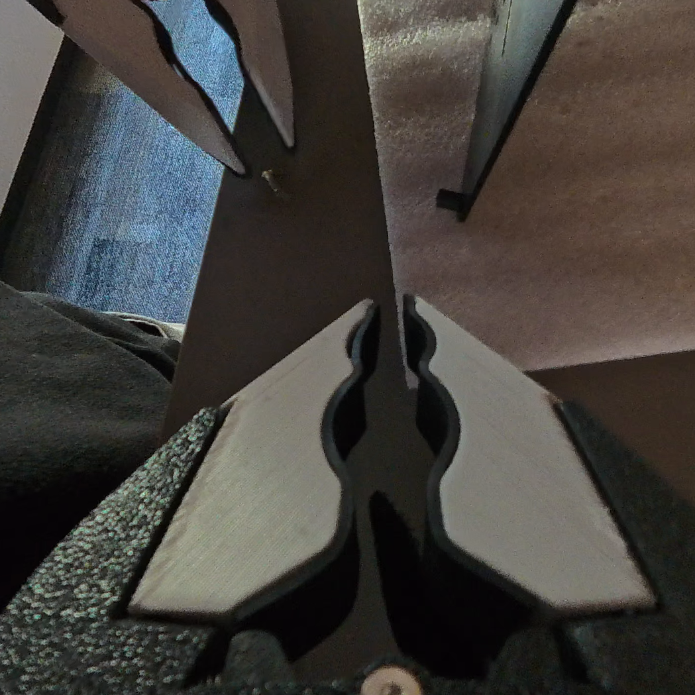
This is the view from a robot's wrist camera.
So how far away from us is point <367, 668> in this picture, in cm? Answer in JSON.
Answer: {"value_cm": 14.3}
does point <537, 399> exceed 5.9 centimeters in distance from the camera
Answer in JSON.
Answer: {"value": true}
Could you estimate how far point <128, 169> is from the camera, in cm? Answer in JSON.
Answer: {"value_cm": 164.9}
What's the distance to point <694, 683> from the camera position, in cm? Answer in JSON.
Answer: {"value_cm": 5.2}
